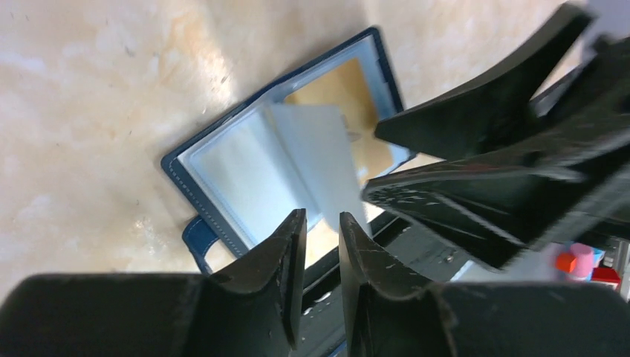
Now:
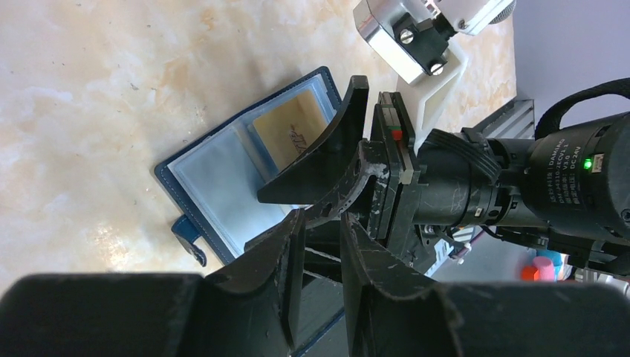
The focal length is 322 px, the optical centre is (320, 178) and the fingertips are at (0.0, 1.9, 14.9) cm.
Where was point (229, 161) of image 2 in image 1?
[255, 149]
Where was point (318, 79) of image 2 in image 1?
[368, 42]
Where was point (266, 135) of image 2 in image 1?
[300, 116]
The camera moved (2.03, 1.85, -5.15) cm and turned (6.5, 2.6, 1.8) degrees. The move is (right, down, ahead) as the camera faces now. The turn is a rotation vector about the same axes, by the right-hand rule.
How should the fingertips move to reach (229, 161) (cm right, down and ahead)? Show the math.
Match in image 1: (255, 149)
Lens distortion: small
Without the rotation = (255, 149) rotated by (-6.5, -2.6, -1.8) degrees = (240, 188)
Parallax in y = 188 - 161 = 27 px
Pixels from centre = 188 - 178 = 10 px
Depth = (focal length · move down - pixels from centre · move ahead) / parallax = (322 · 1.85 - 10 · (-5.15)) / 27 = (595.7 - (-51.5)) / 27 = 647.2 / 27 = 24.0 cm
Right of the camera = (x - centre x) · depth / focal length = (229 - 320) · 24.0 / 322 = -6.8 cm
Down from the camera = (y - centre y) · depth / focal length = (161 - 178) · 24.0 / 322 = -1.3 cm
From the fingertips = (right, down, depth) - fingertips = (-6.8, -1.3, 24.0) - (0.0, 1.9, 14.9) = (-6.8, -3.2, 9.1) cm
Between the fingers? no
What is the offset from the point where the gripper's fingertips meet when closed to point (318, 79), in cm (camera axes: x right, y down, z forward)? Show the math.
Match in image 1: (368, 42)
Lens distortion: small
Without the rotation = (368, 42) rotated by (-6.5, -2.6, -1.8) degrees = (348, 83)
Parallax in x = 348 - 318 = 30 px
Pixels from centre = 348 - 320 = 28 px
Depth = (focal length · move right - pixels from centre · move ahead) / parallax = (322 · 2.03 - 28 · (-5.15)) / 30 = (653.66 - (-144.2)) / 30 = 797.86 / 30 = 26.6 cm
Right of the camera = (x - centre x) · depth / focal length = (318 - 320) · 26.6 / 322 = -0.2 cm
Down from the camera = (y - centre y) · depth / focal length = (79 - 178) · 26.6 / 322 = -8.2 cm
From the fingertips = (right, down, depth) - fingertips = (-0.2, -8.2, 26.6) - (0.0, 1.9, 14.9) = (-0.2, -10.1, 11.7) cm
Between the fingers? no
